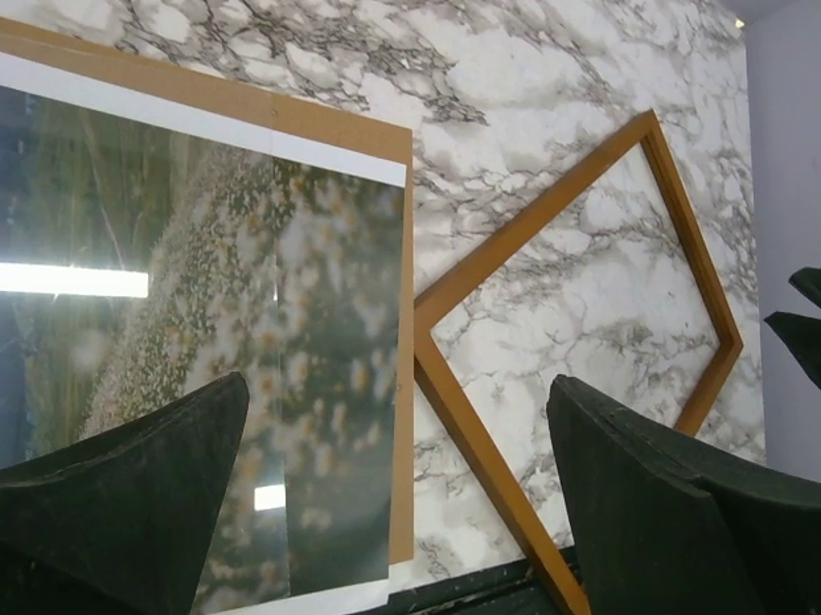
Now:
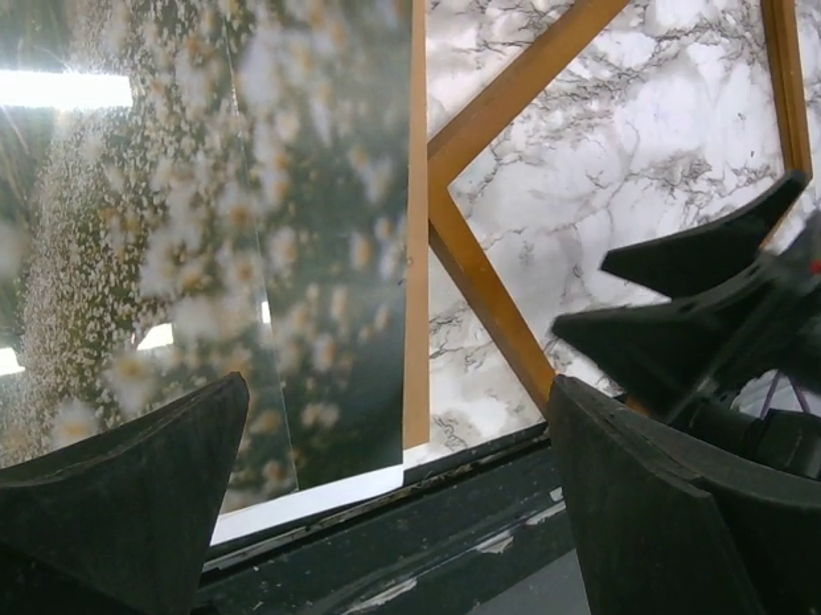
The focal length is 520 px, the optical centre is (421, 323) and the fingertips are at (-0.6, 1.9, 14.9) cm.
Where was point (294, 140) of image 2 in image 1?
[313, 288]
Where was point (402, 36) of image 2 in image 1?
[396, 222]
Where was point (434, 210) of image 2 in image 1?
[419, 349]
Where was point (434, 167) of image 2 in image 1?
[419, 315]
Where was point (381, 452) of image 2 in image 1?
[368, 564]
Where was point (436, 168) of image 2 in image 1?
[421, 317]
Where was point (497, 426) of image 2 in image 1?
[478, 557]
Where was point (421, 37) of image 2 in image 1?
[409, 224]
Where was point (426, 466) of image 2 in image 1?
[410, 593]
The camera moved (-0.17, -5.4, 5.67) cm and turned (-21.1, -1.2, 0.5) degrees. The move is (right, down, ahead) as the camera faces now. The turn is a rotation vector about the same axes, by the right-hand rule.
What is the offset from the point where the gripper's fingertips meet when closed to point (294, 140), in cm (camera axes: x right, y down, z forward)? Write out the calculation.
Same point in image 1: (313, 288)
Lens distortion: small
With the camera's turn undone = (313, 288) rotated by (21.1, 1.2, -0.5) degrees = (313, 83)
Disparity in y = 83 − 140 = -57 px
Pixels from centre = 83 − 323 = -240 px
Depth = (focal length × move down − pixels from centre × move ahead) / disparity = (520 × (-5.4) − (-240) × 5.67) / (-57) = (-2808 − (-1360.8)) / (-57) = -1447.2 / (-57) = 25.4 cm
Right of the camera = (x − centre x) × depth / focal length = (294 − 421) × 25.4 / 520 = -6.2 cm
Down from the camera = (y − centre y) × depth / focal length = (140 − 323) × 25.4 / 520 = -8.9 cm
From the fingertips = (right, down, depth) − fingertips = (-6.2, -8.9, 25.4) − (-0.6, 1.9, 14.9) = (-5.6, -10.8, 10.5) cm
Would closing now pinch that exact spot? no
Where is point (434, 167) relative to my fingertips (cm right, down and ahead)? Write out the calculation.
Same point in image 1: (419, 315)
Lens distortion: small
With the camera's turn undone = (419, 315) rotated by (21.1, 1.2, -0.5) degrees = (429, 113)
Disparity in y = 113 − 167 = -54 px
Pixels from centre = 113 − 323 = -210 px
Depth = (focal length × move down − pixels from centre × move ahead) / disparity = (520 × (-5.4) − (-210) × 5.67) / (-54) = (-2808 − (-1190.7)) / (-54) = -1617.3 / (-54) = 29.9 cm
Right of the camera = (x − centre x) × depth / focal length = (434 − 421) × 29.9 / 520 = 0.7 cm
Down from the camera = (y − centre y) × depth / focal length = (167 − 323) × 29.9 / 520 = -9.0 cm
From the fingertips = (right, down, depth) − fingertips = (0.7, -9.0, 29.9) − (-0.6, 1.9, 14.9) = (1.3, -10.9, 15.0) cm
Would closing now pinch that exact spot? no
